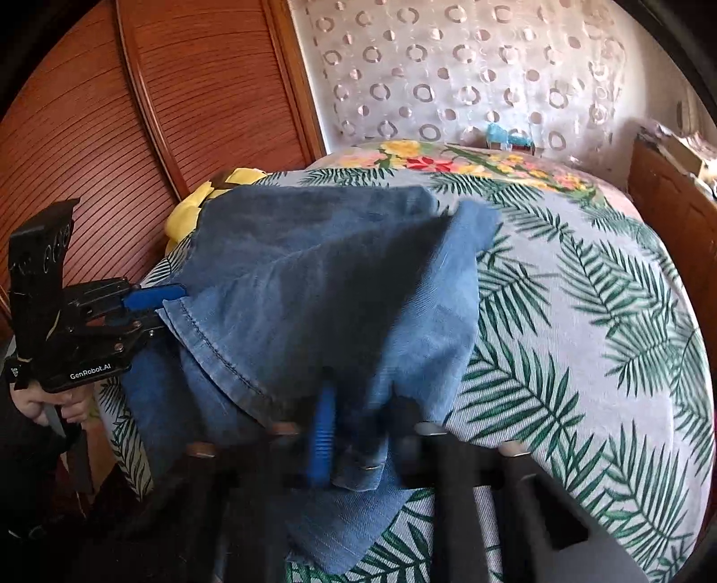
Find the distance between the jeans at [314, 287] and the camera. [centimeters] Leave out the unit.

17.4

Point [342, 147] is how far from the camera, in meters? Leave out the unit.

2.081

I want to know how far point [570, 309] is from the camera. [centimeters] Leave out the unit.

18.6

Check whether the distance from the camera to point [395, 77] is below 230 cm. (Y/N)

Y

